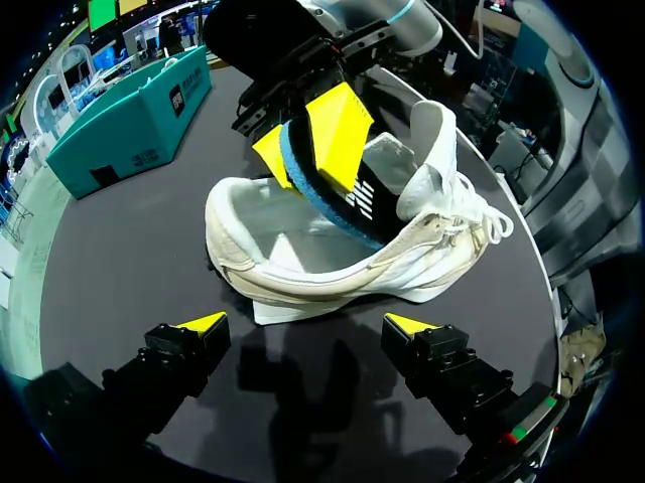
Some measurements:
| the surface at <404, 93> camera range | 0.48 meters |
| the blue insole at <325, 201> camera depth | 0.08 meters |
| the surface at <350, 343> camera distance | 0.17 meters |
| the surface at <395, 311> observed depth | 0.19 meters |
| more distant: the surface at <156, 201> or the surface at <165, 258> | the surface at <156, 201> |
